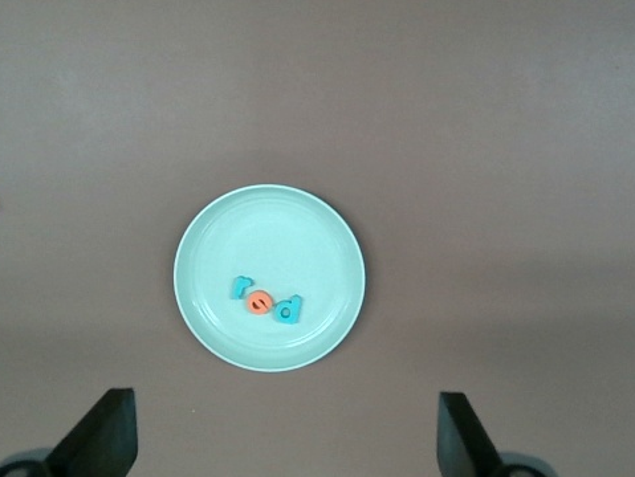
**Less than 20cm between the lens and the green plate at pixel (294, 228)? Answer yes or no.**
no

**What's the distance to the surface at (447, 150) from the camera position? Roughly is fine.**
53cm

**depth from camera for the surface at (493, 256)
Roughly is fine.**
55cm

